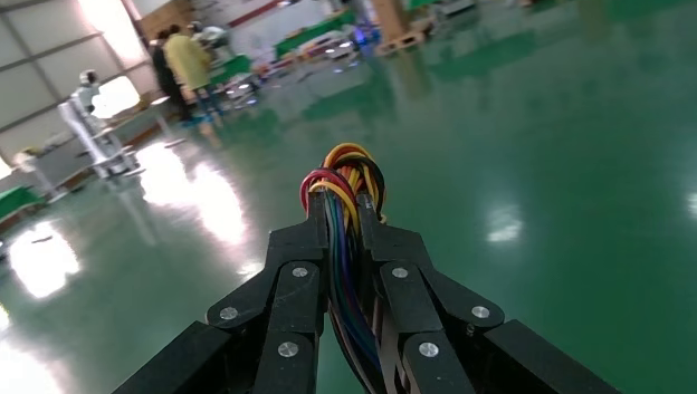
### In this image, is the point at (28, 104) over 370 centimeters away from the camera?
yes

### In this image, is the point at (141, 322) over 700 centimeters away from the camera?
no

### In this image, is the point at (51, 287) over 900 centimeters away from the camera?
no

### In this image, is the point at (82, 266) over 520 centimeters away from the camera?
no

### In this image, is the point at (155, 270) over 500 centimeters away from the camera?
no

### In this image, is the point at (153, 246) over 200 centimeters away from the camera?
yes

